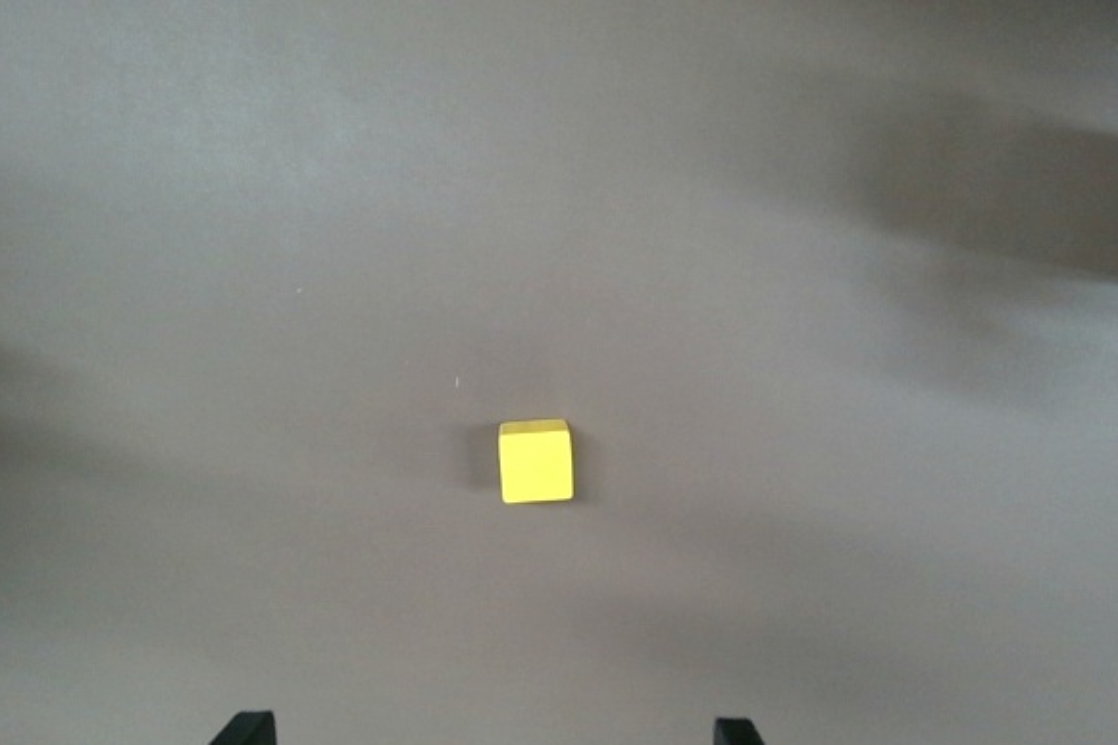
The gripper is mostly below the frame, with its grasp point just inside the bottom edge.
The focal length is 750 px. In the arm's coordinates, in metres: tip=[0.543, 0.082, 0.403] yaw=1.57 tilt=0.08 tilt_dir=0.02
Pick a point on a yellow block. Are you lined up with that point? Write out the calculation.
Yellow block: pixel (535, 447)
Where the gripper would land: (529, 447)
Error right in the picture ≈ 0.004 m
Error up in the picture ≈ 0.000 m
Picture right, in the arm's axes = (cos(yaw), sin(yaw)) = (cos(1.57), sin(1.57)) = (0.001, 1.000)
Picture up, in the arm's axes = (-sin(yaw), cos(yaw)) = (-1.000, 0.001)
Move = error right × picture right + error up × picture up = 0.004 × (0.001, 1.000) + 0.000 × (-1.000, 0.001) = (0.000, 0.004) m
Target = tip + move = (0.543, 0.082) + (0.000, 0.004) = (0.543, 0.086) m
Distance to move = √(0.000² + 0.004²) = 0.004 m
Lined up (within 0.02 m)? 0.004 < 0.02, so yes
